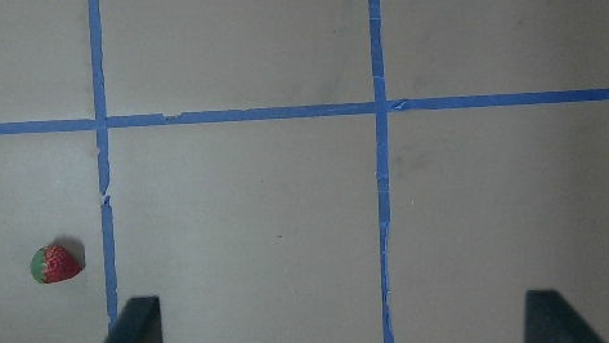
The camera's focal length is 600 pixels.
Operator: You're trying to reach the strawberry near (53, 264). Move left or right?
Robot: Left.
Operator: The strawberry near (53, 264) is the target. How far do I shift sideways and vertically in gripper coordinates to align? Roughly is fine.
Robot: 22 centimeters to the left; 12 centimeters down.
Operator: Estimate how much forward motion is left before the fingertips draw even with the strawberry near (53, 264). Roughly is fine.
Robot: 33 centimeters.
